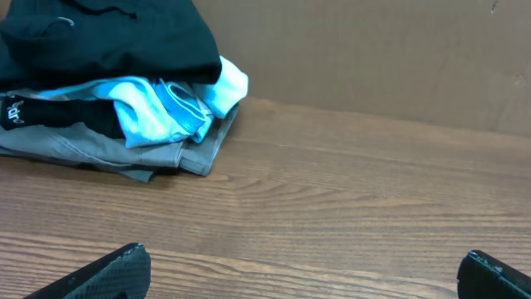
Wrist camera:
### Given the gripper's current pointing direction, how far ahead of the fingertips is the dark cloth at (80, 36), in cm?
25.9 cm

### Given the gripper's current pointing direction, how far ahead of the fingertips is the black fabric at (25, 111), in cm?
24.7 cm

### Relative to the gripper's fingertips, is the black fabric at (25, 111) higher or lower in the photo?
Higher

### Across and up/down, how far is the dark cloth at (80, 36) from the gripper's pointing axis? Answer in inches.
Left by 8.7 in, then up by 1.2 in

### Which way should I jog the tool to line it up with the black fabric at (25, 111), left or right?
Left

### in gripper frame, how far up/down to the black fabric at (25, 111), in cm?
Down by 4.3 cm

